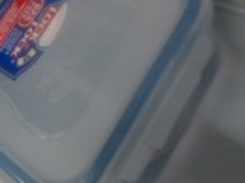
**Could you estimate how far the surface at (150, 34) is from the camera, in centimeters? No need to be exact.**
13 centimeters

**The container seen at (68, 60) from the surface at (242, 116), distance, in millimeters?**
69 millimeters

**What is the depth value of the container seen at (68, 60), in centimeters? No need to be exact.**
14 centimeters

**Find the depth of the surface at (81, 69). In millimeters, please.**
133 millimeters

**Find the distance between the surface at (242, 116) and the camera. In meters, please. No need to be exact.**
0.16 meters

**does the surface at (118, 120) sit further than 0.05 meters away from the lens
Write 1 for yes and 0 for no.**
1

